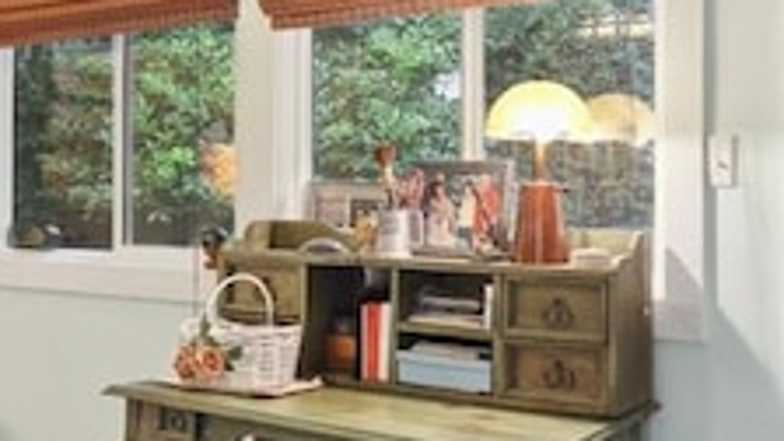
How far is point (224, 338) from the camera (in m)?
2.674
